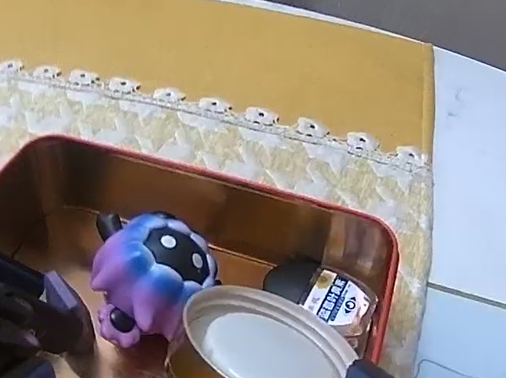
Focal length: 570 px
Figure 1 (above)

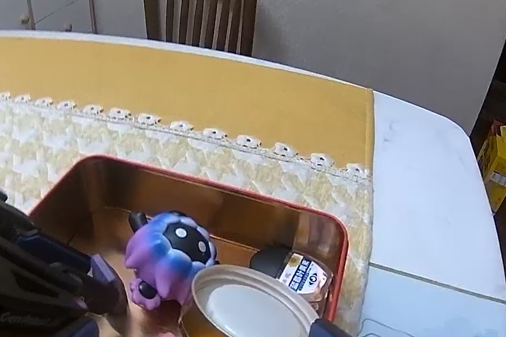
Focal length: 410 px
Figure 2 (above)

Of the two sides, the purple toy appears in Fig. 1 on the left.
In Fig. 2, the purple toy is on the left.
